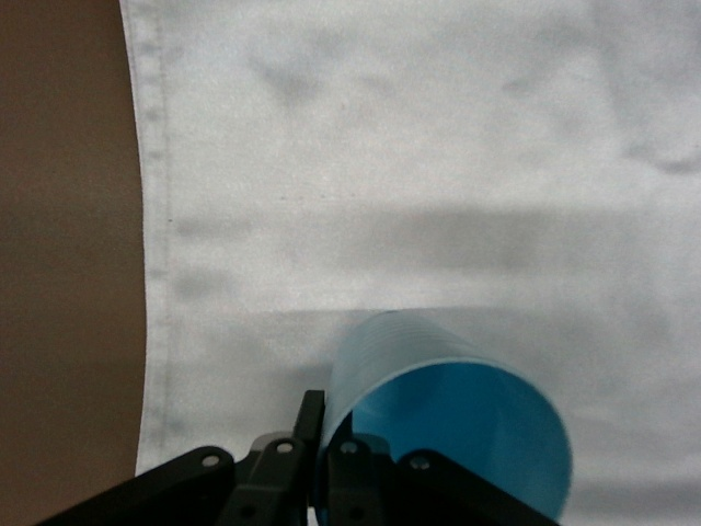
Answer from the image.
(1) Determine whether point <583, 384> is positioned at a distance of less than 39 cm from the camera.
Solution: Yes
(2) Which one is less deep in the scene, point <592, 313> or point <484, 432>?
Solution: Point <484, 432>
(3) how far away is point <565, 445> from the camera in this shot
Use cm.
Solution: Around 13.7 cm
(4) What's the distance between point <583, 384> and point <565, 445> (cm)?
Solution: Around 9.0 cm
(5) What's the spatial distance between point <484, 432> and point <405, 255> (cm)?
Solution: Around 8.4 cm
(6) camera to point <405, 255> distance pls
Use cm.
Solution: Around 20.0 cm
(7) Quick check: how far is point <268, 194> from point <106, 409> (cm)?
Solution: Around 12.7 cm
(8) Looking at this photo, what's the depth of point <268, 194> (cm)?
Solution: Around 19.2 cm
